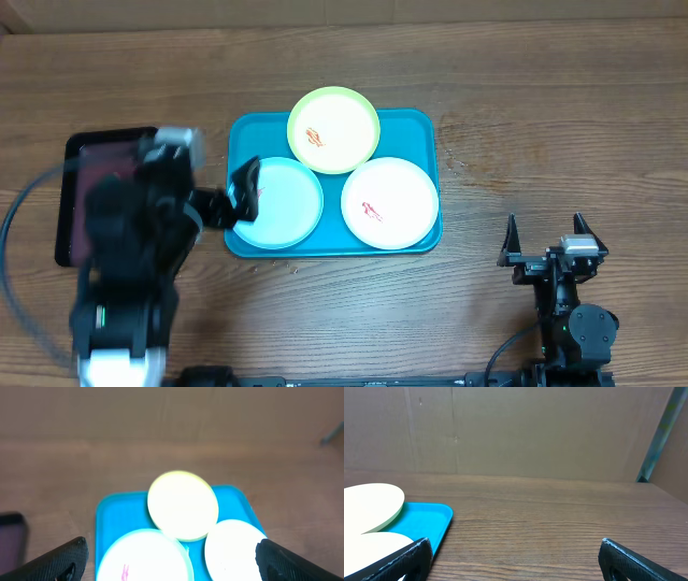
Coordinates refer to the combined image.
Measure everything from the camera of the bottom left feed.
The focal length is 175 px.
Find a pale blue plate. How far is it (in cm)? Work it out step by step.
Position in the image: (145, 557)
Endpoints: (105, 554), (187, 554)
Span in the image = 187 - 105 = 82 px
Real span: about 17.3 cm
Depth = focal length * real span / span in the image = 175 * 17.3 / 82 = 36.9 cm
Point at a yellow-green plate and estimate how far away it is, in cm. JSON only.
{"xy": [183, 504], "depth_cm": 46.9}
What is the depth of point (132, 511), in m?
0.432
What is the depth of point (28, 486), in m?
0.419
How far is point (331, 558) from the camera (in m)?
0.471
